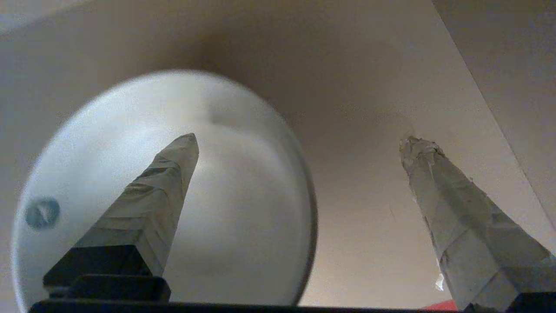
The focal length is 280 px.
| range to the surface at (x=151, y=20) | 193 millimeters |
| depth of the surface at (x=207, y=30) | 191 millimeters |
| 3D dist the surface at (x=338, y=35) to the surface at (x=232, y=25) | 72 millimeters |
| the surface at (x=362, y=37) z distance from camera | 186 millimeters |
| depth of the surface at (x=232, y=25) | 191 millimeters |
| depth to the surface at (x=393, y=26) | 186 millimeters |
